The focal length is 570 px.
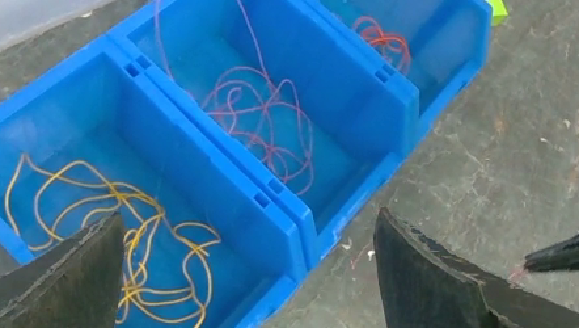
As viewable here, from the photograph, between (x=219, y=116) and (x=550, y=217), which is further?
(x=550, y=217)

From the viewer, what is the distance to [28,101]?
377 millimetres

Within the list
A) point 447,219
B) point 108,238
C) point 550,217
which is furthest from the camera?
point 550,217

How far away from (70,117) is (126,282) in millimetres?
141

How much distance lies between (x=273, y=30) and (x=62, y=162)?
0.221m

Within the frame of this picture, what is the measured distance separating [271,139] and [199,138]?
0.489 feet

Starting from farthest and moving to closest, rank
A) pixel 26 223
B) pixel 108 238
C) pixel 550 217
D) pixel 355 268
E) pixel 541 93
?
1. pixel 541 93
2. pixel 550 217
3. pixel 355 268
4. pixel 26 223
5. pixel 108 238

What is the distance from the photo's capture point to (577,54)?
0.732 meters

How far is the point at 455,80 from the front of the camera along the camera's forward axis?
0.579 m

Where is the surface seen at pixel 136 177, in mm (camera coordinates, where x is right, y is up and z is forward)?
(-135, -12, 490)

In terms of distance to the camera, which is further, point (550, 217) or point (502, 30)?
point (502, 30)

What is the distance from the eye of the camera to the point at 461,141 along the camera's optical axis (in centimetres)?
62.4

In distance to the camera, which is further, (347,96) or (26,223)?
(347,96)

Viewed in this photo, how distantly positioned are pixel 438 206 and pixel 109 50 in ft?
1.167

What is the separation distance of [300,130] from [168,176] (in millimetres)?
145

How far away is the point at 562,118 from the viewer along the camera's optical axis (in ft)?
2.237

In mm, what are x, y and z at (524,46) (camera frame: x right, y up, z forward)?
(289, 145, 709)

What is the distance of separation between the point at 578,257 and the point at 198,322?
28.5 centimetres

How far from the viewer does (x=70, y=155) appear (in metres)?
0.477

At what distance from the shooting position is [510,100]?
2.191 ft

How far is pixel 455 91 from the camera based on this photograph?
22.66 inches

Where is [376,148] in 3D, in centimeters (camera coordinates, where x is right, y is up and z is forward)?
(8.0, 1.4, 53.5)

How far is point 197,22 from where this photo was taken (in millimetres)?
511
